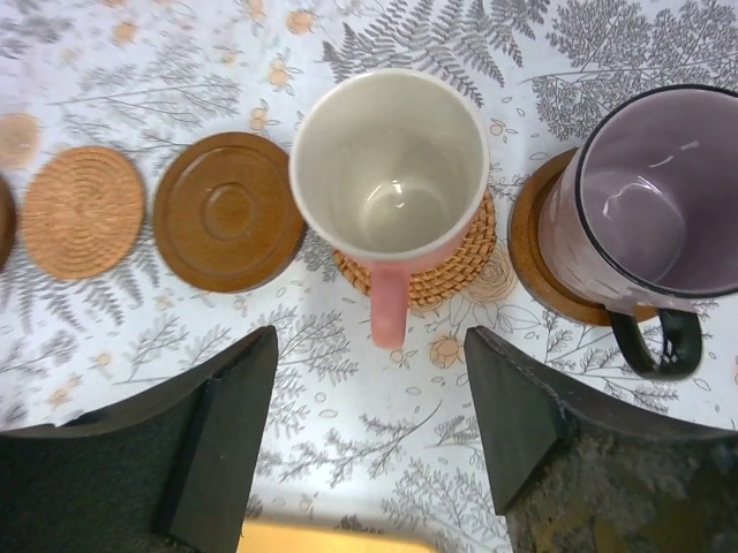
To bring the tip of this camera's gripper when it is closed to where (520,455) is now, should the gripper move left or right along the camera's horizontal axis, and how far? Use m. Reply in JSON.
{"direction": "right", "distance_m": 0.032}

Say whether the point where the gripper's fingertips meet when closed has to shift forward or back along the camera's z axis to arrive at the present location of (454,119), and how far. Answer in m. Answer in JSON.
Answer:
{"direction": "forward", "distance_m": 0.044}

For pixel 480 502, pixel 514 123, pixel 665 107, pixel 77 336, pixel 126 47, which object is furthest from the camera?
pixel 126 47

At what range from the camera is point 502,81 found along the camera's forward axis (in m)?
0.293

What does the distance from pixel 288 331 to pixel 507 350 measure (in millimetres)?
199

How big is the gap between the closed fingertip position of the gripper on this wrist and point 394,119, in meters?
0.118

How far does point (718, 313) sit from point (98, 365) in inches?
15.58

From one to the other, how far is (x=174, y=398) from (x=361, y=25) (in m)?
0.303

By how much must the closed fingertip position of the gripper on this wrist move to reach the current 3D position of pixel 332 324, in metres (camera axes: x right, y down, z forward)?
(-0.025, 0.009, 0.140)

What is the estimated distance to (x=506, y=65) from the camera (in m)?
0.294

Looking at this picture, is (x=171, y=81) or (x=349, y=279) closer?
(x=349, y=279)

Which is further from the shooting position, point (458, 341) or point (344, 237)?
point (458, 341)

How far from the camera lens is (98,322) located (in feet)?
1.027

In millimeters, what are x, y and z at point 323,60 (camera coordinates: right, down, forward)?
(-35, -154, 313)

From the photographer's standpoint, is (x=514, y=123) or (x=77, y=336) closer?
(x=514, y=123)

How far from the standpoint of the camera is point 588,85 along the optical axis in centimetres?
28.5

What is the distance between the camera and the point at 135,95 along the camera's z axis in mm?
331

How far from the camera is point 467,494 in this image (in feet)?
0.874

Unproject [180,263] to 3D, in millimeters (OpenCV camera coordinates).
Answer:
(-128, -12, 299)

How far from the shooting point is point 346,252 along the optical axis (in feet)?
0.597

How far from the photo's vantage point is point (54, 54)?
0.345m

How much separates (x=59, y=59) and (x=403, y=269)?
0.340m

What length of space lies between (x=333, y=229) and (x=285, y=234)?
0.091 m

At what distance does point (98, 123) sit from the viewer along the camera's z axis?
1.091 ft

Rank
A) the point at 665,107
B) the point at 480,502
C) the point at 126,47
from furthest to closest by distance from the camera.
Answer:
1. the point at 126,47
2. the point at 480,502
3. the point at 665,107

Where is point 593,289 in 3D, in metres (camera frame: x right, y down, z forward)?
(0.108, 0.004, 0.220)
